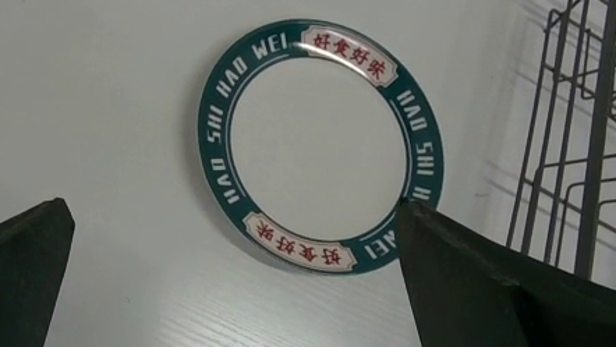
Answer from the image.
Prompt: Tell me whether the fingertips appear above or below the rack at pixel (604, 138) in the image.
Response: below

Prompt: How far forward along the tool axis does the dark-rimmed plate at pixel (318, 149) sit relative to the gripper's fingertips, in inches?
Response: 6.2 inches

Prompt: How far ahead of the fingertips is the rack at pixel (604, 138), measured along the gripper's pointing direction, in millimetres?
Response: 128 millimetres

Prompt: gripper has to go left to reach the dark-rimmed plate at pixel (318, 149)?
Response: no

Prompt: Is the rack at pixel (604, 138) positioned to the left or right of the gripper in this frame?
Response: right

